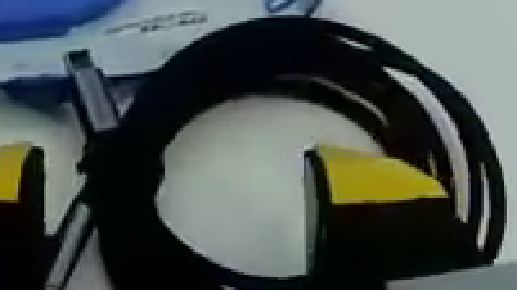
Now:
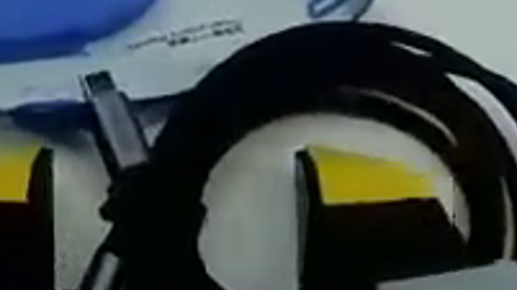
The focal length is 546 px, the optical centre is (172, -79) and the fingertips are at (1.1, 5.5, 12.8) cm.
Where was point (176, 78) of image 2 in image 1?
[145, 59]
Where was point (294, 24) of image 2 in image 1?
[252, 17]
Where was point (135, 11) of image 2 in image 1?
[113, 1]
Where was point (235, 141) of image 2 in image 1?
[194, 116]
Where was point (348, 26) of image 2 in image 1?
[300, 21]
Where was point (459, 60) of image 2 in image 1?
[396, 55]
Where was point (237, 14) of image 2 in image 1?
[203, 6]
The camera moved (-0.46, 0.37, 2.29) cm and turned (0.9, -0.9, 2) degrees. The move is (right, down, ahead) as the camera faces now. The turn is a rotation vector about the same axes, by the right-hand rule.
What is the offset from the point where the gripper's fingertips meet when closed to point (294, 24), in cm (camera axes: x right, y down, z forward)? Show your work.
Same point in image 1: (252, 17)
Lens distortion: small
With the camera's turn undone = (252, 17) rotated by (-0.9, 0.9, -2) degrees = (264, 23)
Disparity in x = 264 - 294 = -30 px
Pixels from centre = 264 - 172 = 92 px
Depth = (focal length · move right - pixels from centre · move ahead) / disparity = (546 · (-0.46) - 92 · 2.29) / (-30) = (-251.16 - 210.68) / (-30) = -461.84 / (-30) = 15.4 cm
Right of the camera = (x - centre x) · depth / focal length = (294 - 172) · 15.4 / 546 = 3.4 cm
Down from the camera = (y - centre y) · depth / focal length = (24 - (-79)) · 15.4 / 546 = 2.9 cm
From the fingertips = (right, down, depth) - fingertips = (3.4, 2.9, 15.4) - (1.1, 5.5, 12.8) = (2.3, -2.6, 2.6) cm
Between the fingers? no
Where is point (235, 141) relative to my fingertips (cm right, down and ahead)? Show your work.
Same point in image 1: (194, 116)
Lens distortion: too large to triangulate
Depth by eye ≈ 12.9 cm
Right of the camera ≈ 1.6 cm
Down from the camera ≈ 5.6 cm
From the fingertips = (right, down, depth) - fingertips = (1.6, 5.6, 12.9) - (1.1, 5.5, 12.8) = (0.5, 0.1, 0.1) cm
Between the fingers? yes
